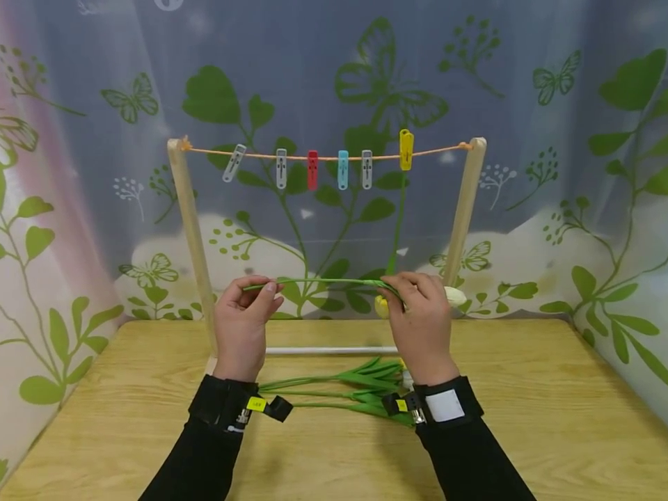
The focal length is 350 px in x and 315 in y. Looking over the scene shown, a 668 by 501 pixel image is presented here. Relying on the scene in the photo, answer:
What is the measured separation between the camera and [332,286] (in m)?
0.718

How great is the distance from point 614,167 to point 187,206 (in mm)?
655

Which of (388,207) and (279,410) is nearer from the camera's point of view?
(279,410)

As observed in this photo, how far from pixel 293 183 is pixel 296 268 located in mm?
190

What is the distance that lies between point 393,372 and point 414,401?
0.701 ft

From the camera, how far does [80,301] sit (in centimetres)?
65.3

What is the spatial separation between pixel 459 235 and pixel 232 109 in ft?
1.286

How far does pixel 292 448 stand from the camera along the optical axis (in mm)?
524

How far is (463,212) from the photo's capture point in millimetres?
511

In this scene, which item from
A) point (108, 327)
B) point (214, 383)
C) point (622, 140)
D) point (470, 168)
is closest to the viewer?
point (214, 383)

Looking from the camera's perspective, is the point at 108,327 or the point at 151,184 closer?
the point at 151,184

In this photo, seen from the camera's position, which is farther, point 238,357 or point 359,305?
point 359,305

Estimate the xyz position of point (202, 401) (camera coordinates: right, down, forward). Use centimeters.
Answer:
(-15.6, 19.9, 41.3)

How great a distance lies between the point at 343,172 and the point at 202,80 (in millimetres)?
244

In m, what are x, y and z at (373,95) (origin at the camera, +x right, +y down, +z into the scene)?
(0.056, -0.246, 0.500)

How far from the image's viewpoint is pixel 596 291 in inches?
27.31

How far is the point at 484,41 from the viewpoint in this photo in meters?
0.451

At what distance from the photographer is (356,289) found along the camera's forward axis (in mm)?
727

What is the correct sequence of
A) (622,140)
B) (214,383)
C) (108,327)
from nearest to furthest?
(214,383)
(622,140)
(108,327)

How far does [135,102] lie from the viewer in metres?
0.510

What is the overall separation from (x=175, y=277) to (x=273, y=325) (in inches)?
9.26

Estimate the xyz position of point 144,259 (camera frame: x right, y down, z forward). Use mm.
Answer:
(-367, 20, 671)

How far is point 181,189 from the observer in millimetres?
462
